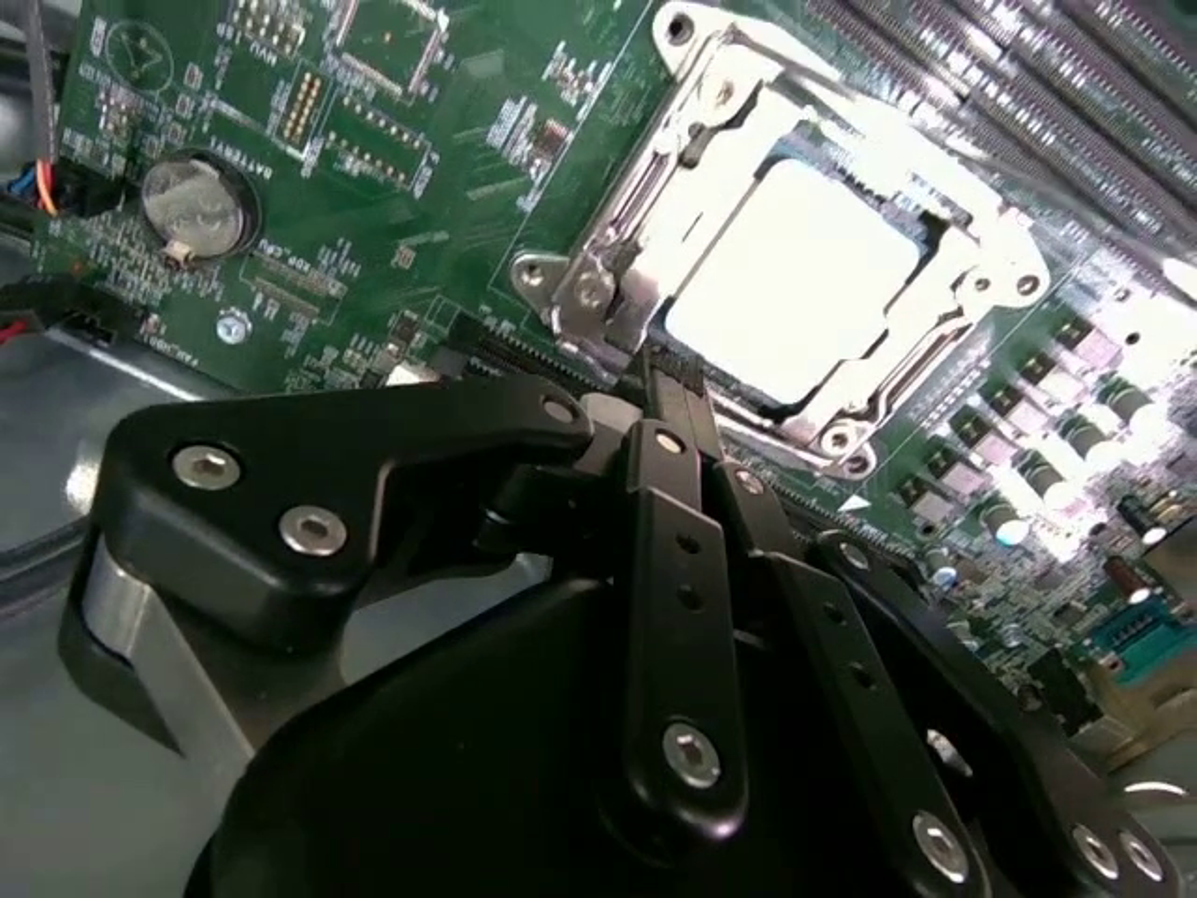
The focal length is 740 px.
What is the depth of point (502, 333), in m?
0.17
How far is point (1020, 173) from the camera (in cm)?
14.9
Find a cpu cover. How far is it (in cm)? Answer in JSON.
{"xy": [964, 298], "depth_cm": 15.9}
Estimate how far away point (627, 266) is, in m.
0.16
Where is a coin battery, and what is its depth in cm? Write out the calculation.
Position in the image: (191, 202)
Edges: (147, 221), (252, 189)
Size in the image = sqrt((252 - 147)**2 + (221 - 189)**2) = 110 px
True size ~ 2.3 cm
Depth = focal length * true size / size in the image = 740 * 2.3 / 110 = 15.5 cm
